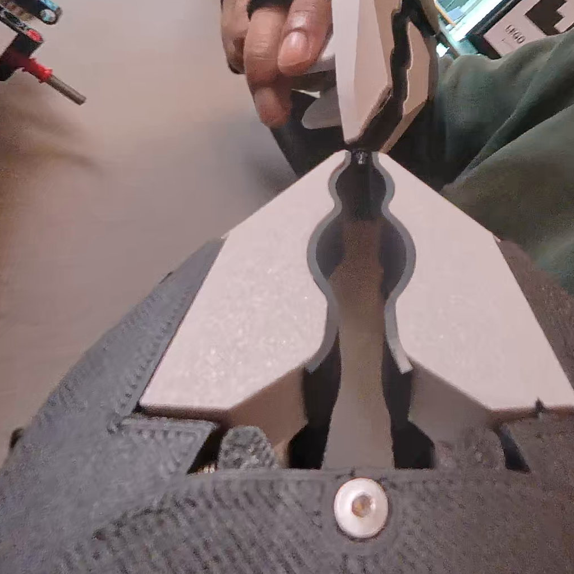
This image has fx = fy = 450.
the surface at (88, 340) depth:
17.2 cm
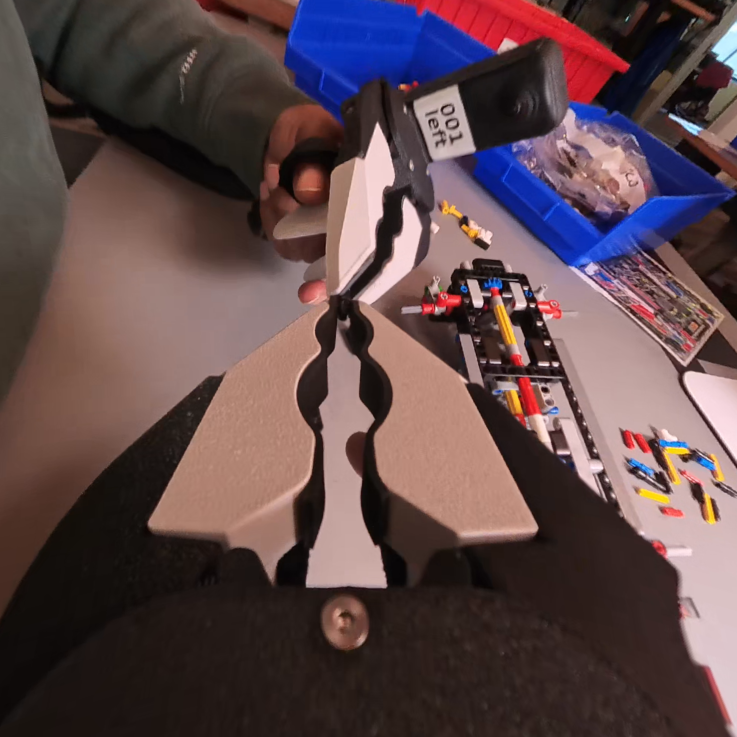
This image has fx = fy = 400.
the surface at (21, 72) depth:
19.0 cm
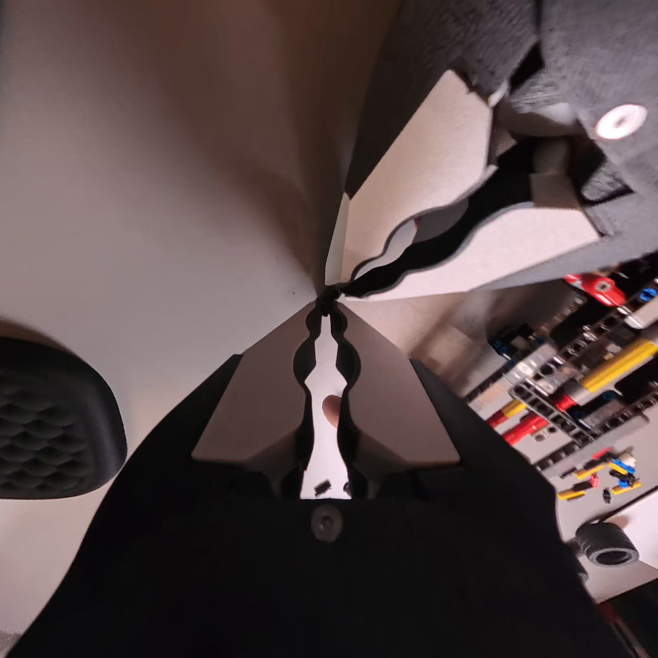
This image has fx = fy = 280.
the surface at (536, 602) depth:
4.1 cm
